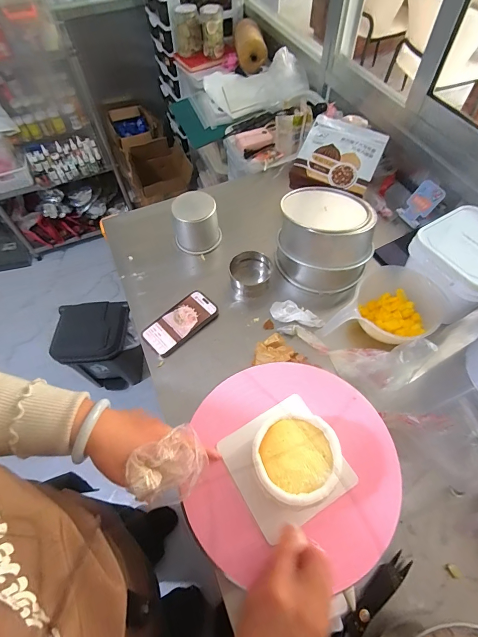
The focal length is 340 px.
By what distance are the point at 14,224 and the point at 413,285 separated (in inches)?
65.34

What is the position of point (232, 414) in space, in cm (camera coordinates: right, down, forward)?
(-1.0, 14.1, 50.1)

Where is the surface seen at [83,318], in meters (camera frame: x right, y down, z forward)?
(-0.546, 0.001, 1.202)

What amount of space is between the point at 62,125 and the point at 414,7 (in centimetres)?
193.7

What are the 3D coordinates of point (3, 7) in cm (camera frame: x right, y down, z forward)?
(-71.1, -94.2, 103.5)

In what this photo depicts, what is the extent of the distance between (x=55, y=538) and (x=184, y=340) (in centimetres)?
42.3

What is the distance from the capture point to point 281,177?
1.056 metres

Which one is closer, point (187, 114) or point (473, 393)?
point (473, 393)

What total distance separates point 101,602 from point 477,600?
1.653 ft

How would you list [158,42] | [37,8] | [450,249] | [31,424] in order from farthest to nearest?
[158,42], [37,8], [450,249], [31,424]

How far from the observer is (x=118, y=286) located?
5.463 ft

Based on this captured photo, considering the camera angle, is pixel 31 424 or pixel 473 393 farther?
pixel 473 393

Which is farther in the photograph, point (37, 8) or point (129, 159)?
point (129, 159)

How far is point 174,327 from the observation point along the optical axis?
2.296 ft

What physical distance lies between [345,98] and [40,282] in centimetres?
152.6

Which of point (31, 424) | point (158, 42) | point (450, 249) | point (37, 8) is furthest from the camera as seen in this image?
point (158, 42)

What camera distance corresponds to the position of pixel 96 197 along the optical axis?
1569 millimetres

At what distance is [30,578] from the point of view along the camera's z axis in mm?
262

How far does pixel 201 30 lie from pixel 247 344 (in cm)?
118.8

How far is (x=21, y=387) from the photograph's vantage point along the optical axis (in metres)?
0.393

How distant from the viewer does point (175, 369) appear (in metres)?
0.667

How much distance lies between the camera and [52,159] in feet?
4.566

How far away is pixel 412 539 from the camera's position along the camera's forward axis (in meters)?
0.536
